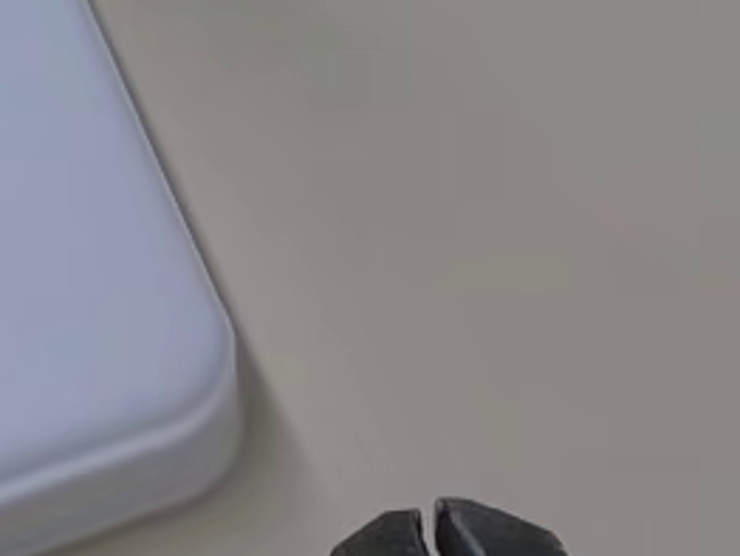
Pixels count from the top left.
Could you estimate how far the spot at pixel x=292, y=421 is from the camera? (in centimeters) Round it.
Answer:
19
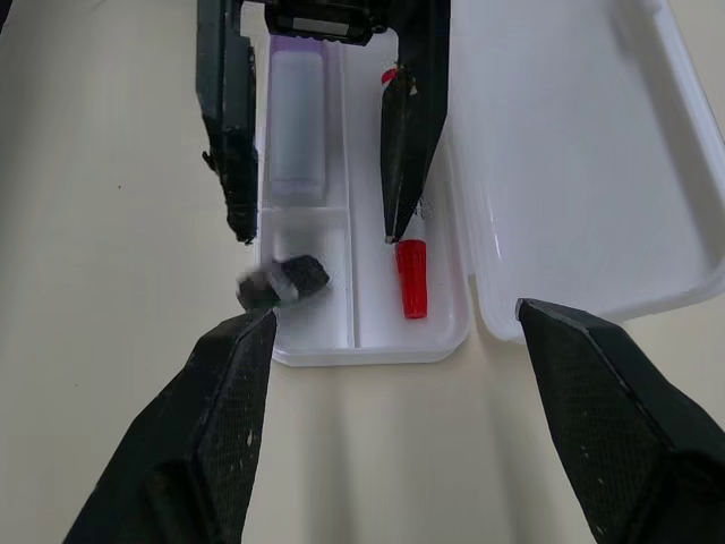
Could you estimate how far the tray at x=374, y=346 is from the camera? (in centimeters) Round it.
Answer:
19
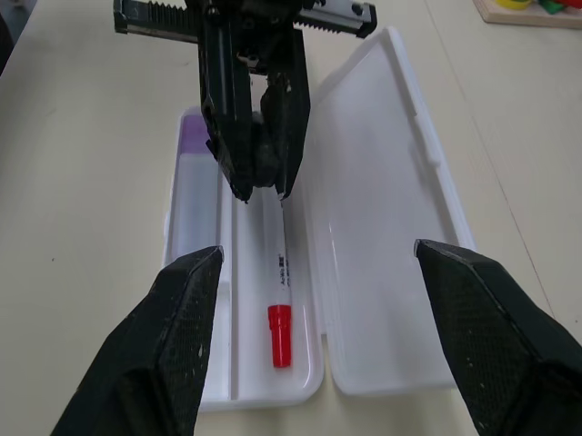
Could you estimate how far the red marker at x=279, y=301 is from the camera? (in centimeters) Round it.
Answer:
20
